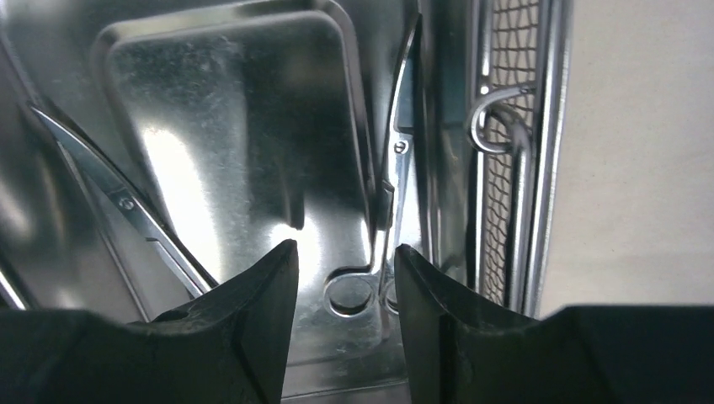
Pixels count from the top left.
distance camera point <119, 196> Looks like 15 cm.
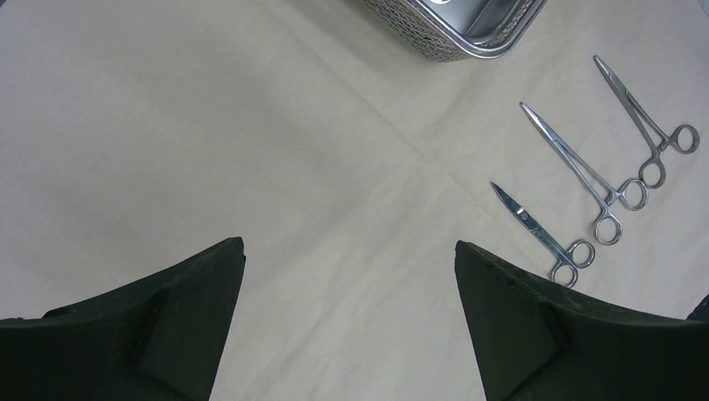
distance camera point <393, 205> Looks like 29 cm.
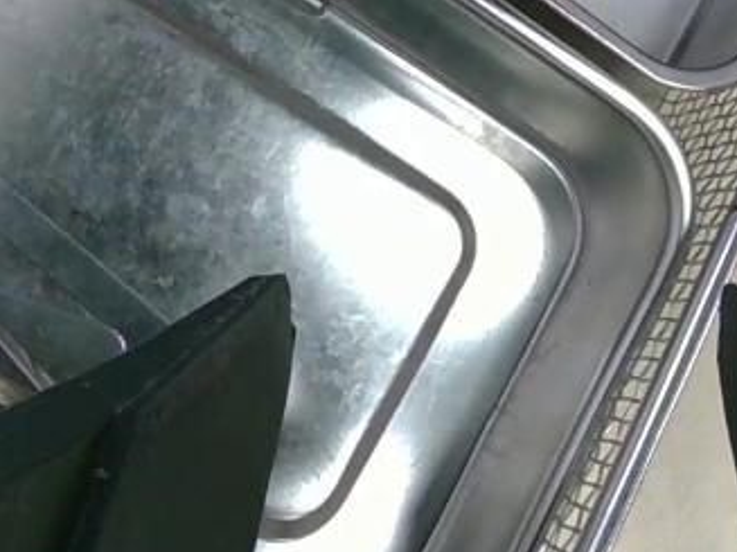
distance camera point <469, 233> Looks like 26 cm.
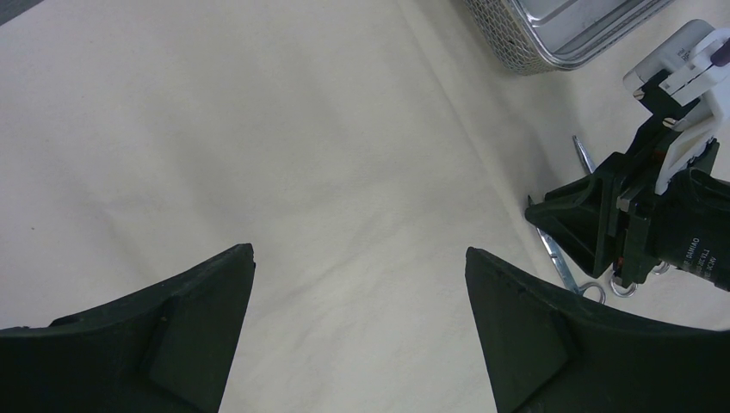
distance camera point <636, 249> Looks like 23 cm.
